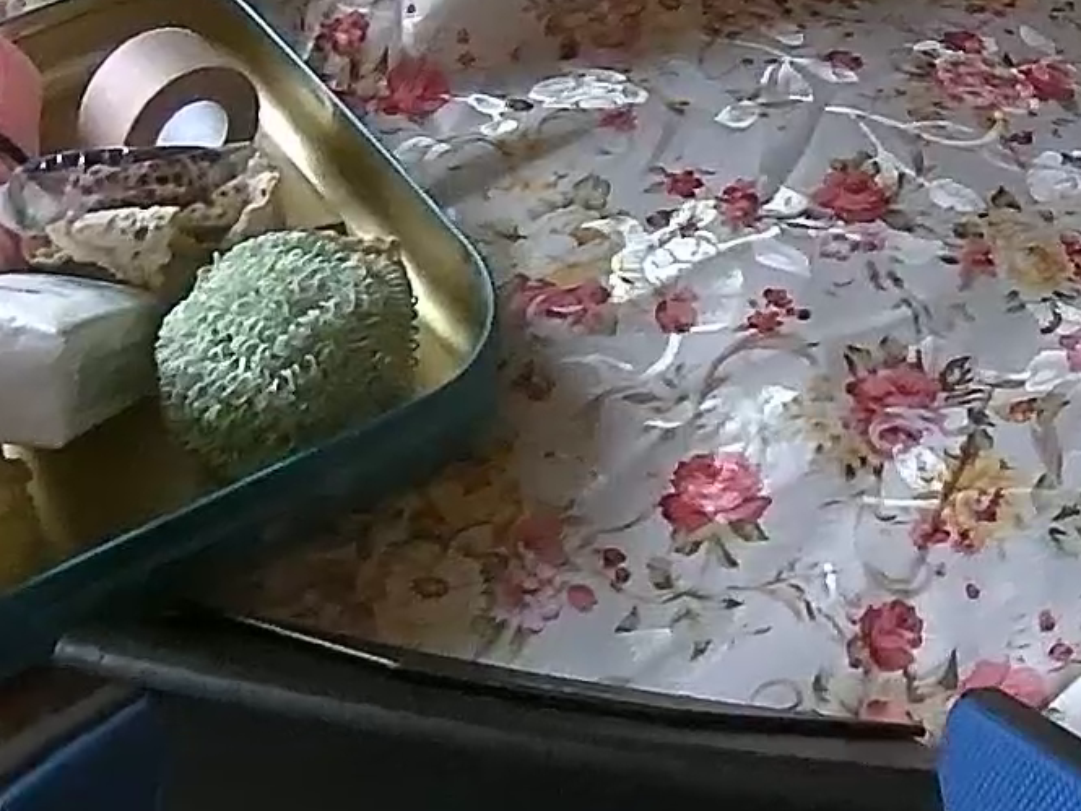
Does a band rising from the image's bottom edge touch the tape roll before it touches the green knitted ball?
No
Which image half, left or right, should the arm drop a lid in so it shares a side with the tape roll?
Left
Using top-left origin pixel coordinates, which of the tape roll or the green knitted ball has the minimum vertical coordinate?
The tape roll
